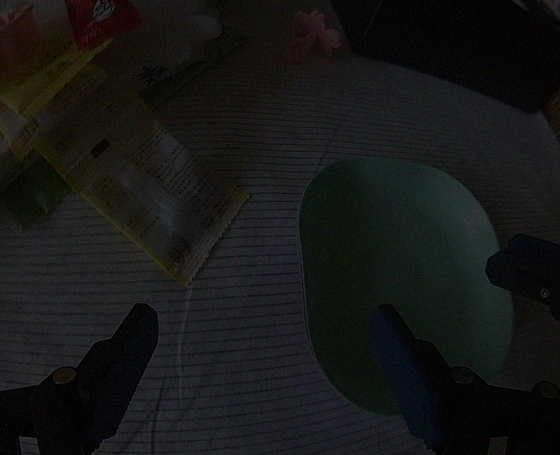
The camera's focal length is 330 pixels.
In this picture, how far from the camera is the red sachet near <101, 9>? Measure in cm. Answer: 13.0cm.
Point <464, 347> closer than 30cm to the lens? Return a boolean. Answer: True
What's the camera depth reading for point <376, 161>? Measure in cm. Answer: 17.4cm.
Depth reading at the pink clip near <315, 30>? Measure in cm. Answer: 22.6cm.
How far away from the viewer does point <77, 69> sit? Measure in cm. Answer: 12.5cm.
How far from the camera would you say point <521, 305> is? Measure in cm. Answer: 18.7cm.
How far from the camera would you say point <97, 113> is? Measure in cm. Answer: 14.3cm.
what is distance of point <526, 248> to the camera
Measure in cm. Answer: 12.4cm.
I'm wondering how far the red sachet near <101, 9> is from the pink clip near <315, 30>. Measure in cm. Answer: 16.2cm.
